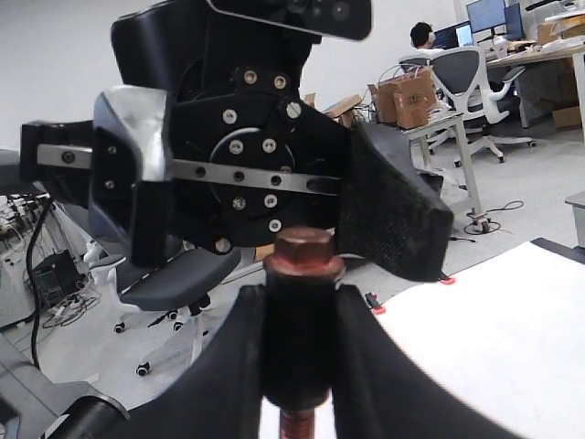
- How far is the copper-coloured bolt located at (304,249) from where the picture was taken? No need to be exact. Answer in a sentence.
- Relative to the camera, the copper-coloured bolt located at (304,249) sits at a depth of 10 cm.
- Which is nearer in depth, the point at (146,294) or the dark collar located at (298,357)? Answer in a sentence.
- When the point at (146,294) and the dark collar located at (298,357) are compared by distance to the camera, the closer is the dark collar located at (298,357).
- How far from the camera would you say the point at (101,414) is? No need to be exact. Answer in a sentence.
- From the lens, the point at (101,414) is about 43 cm away.
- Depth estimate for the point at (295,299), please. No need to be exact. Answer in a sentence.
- The point at (295,299) lies at roughly 10 cm from the camera.
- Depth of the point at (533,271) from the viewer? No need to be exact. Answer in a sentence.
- The point at (533,271) has a depth from the camera of 70 cm.
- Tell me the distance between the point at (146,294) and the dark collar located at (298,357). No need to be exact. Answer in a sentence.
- The real-world distance between the point at (146,294) and the dark collar located at (298,357) is approximately 205 cm.
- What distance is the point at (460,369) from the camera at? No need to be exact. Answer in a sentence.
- The point at (460,369) appears at a camera distance of 55 cm.
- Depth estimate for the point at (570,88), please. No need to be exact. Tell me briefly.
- The point at (570,88) sits 372 cm from the camera.
